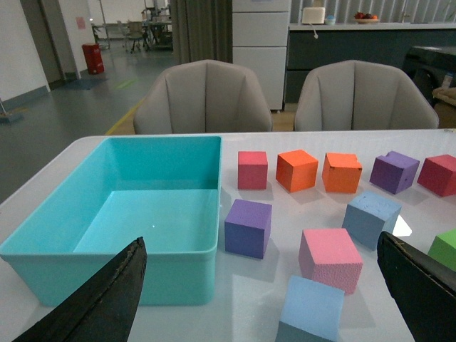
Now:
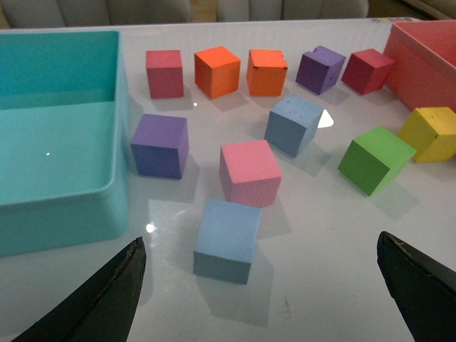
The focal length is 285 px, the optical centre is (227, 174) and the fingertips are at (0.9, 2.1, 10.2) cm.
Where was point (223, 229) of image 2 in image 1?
[307, 304]
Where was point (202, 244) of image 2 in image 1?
[287, 315]
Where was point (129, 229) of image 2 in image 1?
[214, 298]
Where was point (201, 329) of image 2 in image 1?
out of view
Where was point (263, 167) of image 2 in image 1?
[344, 253]
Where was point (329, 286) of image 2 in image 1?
out of view
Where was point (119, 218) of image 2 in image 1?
[210, 285]
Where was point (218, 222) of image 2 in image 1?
[302, 298]
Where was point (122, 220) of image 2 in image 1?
[211, 288]
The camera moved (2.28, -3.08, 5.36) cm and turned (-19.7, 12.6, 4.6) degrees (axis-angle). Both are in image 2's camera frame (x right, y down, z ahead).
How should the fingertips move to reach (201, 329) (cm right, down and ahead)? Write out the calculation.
Same point in image 1: out of view, so can't triangulate
Estimated depth ≈ 27.1 cm
Right of the camera = (x − centre x) × depth / focal length = (201 − 227) × 27.1 / 285 = -2.5 cm
Down from the camera = (y − centre y) × depth / focal length = (329 − 174) × 27.1 / 285 = 14.7 cm
From the fingertips = (right, down, depth) − fingertips = (-2.5, 14.7, 27.1) − (0.9, 2.1, 10.2) = (-3.4, 12.6, 16.9) cm
Is that point where the fingertips would close? no
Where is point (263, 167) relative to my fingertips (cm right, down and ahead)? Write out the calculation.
Same point in image 1: (344, 253)
Lens distortion: small
With the camera's turn undone = (344, 253) rotated by (19.7, -12.6, -4.6) degrees = (275, 145)
Parallax in y = 145 − 167 = -22 px
Pixels from centre = 145 − 174 = -29 px
Depth = (focal length × move down − pixels from centre × move ahead) / parallax = (285 × (-3.08) − (-29) × 5.36) / (-22) = (-877.8 − (-155.44)) / (-22) = -722.36 / (-22) = 32.8 cm
Right of the camera = (x − centre x) × depth / focal length = (263 − 227) × 32.8 / 285 = 4.1 cm
Down from the camera = (y − centre y) × depth / focal length = (167 − 174) × 32.8 / 285 = -0.8 cm
From the fingertips = (right, down, depth) − fingertips = (4.1, -0.8, 32.8) − (0.9, 2.1, 10.2) = (3.2, -2.9, 22.6) cm
Is that point where the fingertips would close? no
